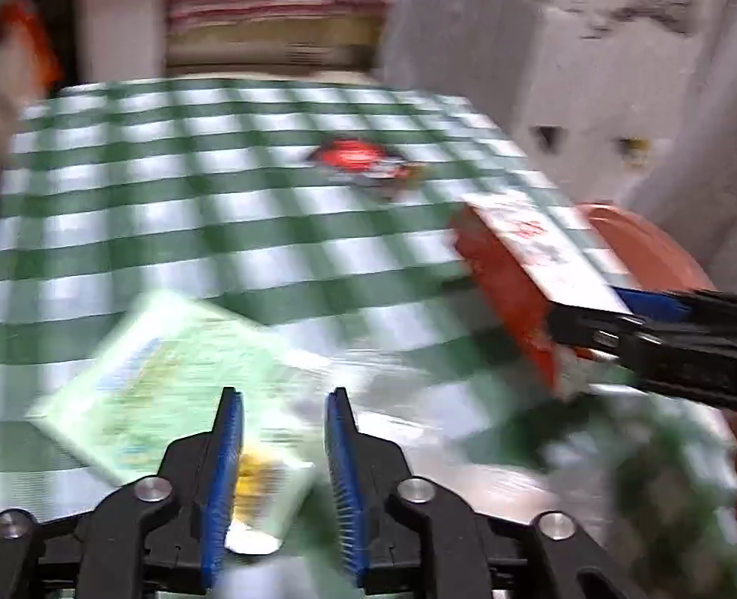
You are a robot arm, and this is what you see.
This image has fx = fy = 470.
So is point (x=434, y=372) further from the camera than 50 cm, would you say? no
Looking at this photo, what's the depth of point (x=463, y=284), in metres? approx. 0.307 m
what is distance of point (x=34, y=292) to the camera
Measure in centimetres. approx. 20.8 cm
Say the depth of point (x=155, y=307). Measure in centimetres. approx. 22.2 cm
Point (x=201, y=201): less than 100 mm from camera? no
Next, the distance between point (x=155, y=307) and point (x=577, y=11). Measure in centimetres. approx. 77.9 cm
